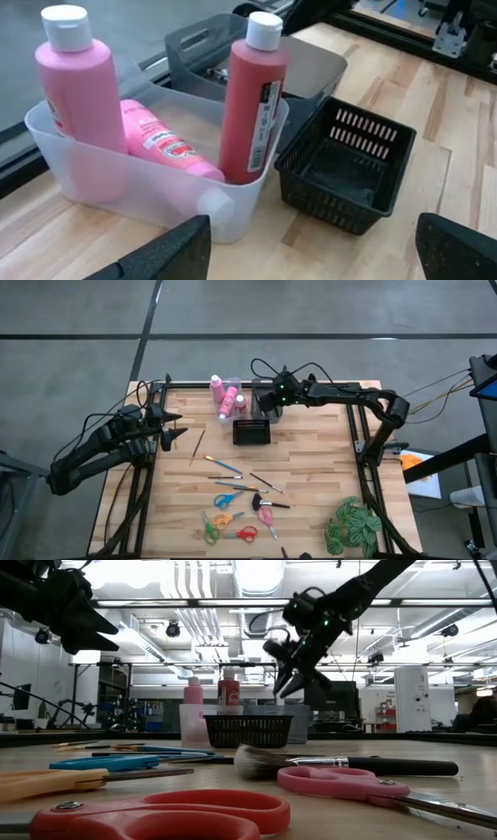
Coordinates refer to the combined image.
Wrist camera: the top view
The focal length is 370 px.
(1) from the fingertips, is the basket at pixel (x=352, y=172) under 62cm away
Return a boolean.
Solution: true
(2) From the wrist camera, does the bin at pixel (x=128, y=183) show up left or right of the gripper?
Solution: left
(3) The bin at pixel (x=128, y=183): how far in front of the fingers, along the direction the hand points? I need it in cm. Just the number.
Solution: 17.5
